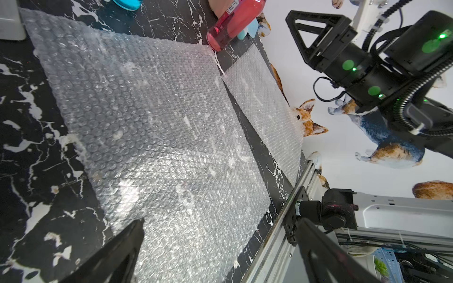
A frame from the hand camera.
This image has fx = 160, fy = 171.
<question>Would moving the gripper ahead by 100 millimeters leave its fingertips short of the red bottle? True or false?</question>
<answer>true</answer>
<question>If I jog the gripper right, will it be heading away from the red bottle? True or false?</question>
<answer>false</answer>
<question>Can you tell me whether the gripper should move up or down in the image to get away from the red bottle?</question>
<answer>down</answer>
